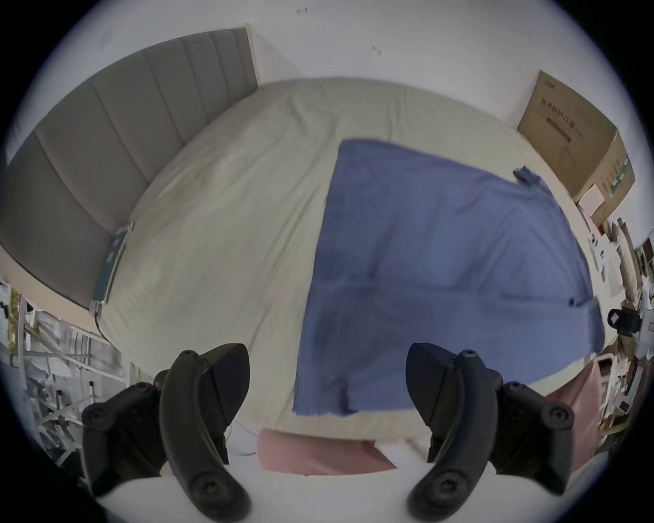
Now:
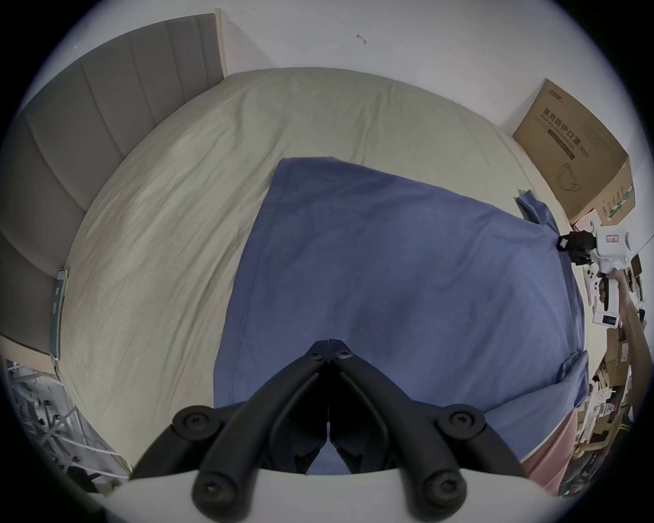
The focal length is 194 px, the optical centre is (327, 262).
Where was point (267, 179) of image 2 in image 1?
[334, 150]
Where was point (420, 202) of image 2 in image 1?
[438, 170]
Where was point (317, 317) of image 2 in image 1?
[384, 223]
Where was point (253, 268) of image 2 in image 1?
[337, 198]
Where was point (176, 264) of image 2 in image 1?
[273, 198]
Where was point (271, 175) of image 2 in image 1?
[337, 149]
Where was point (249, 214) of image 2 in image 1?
[327, 170]
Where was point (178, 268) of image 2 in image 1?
[276, 200]
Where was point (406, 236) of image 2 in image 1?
[431, 187]
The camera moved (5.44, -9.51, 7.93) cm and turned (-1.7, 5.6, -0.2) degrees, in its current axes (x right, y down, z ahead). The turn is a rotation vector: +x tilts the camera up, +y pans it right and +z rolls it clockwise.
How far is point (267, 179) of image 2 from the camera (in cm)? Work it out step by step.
Same point in image 1: (334, 150)
Lens distortion: too large to triangulate
Depth by eye: about 20.4 cm
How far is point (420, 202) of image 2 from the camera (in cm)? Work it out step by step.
Same point in image 1: (438, 170)
Lens distortion: too large to triangulate
Depth by eye: about 21.0 cm
